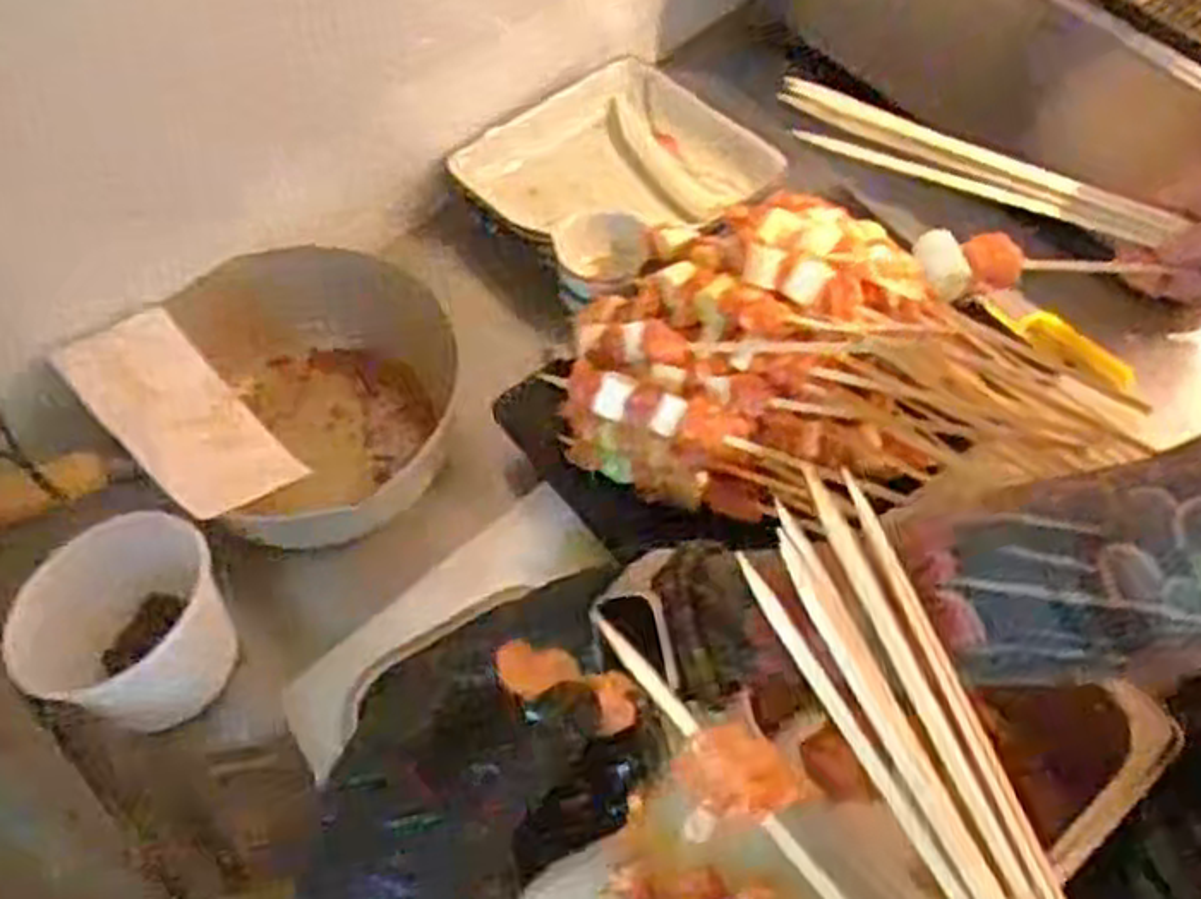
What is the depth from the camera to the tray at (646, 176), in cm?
87.8
